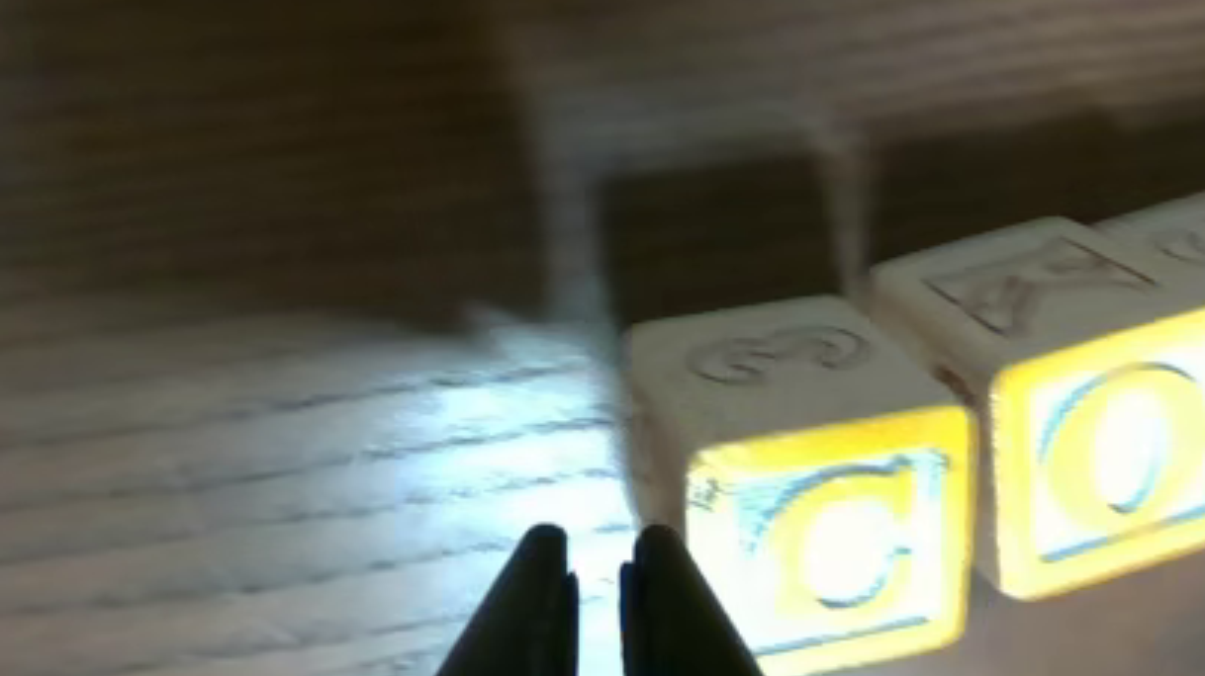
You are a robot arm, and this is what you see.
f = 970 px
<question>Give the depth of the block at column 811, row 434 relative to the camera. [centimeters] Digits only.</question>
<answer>10</answer>
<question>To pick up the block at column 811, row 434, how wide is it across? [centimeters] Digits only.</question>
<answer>3</answer>
